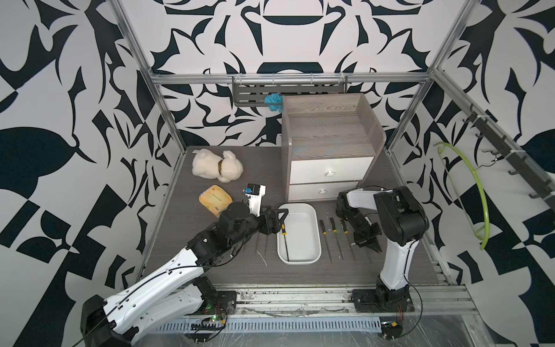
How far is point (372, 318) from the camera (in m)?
0.729
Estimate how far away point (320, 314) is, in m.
0.735
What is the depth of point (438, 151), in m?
0.878
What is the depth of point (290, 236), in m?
0.915
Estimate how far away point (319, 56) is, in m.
0.894
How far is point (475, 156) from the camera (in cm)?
74.6
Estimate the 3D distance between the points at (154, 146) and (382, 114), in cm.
111.6
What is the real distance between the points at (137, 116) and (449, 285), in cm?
139.5
